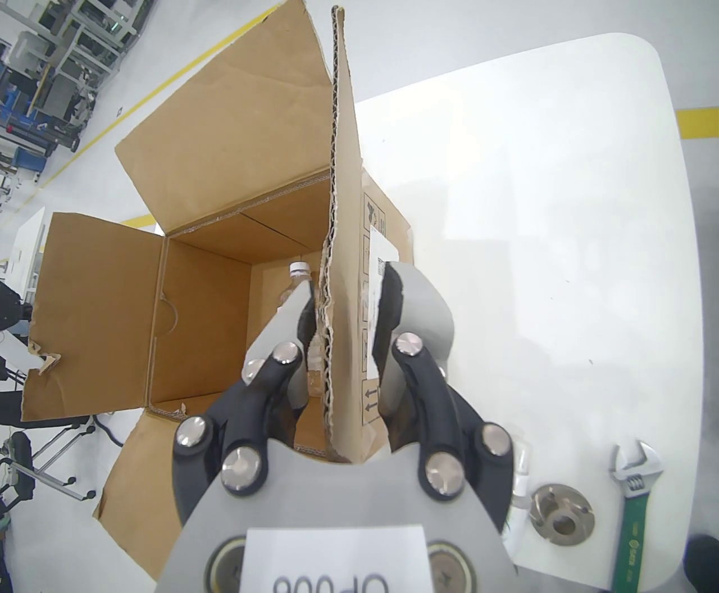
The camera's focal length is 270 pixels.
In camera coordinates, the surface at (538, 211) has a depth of 28.6 cm.
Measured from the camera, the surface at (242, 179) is 27.2 cm away.
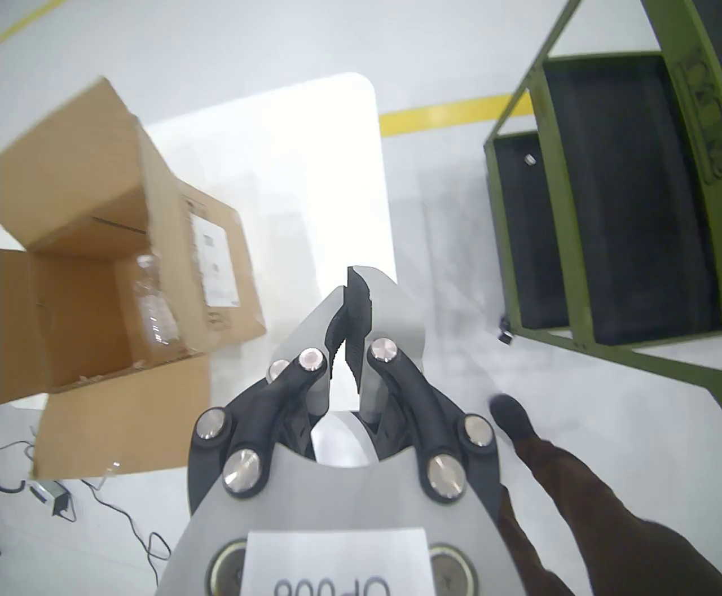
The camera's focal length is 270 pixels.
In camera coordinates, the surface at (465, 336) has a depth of 100.4 cm.
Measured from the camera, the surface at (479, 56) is 104.7 cm away.
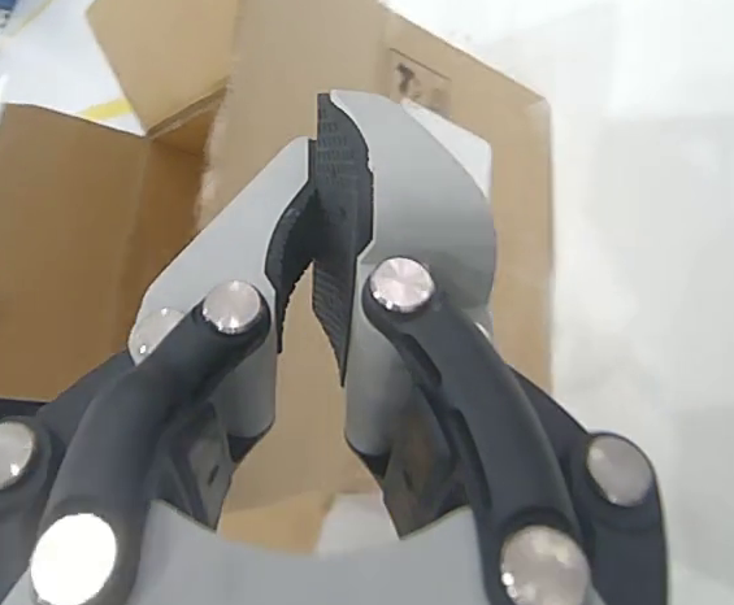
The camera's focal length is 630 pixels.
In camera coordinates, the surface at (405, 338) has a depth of 8.5 cm.
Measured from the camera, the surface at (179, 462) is 8.1 cm away.
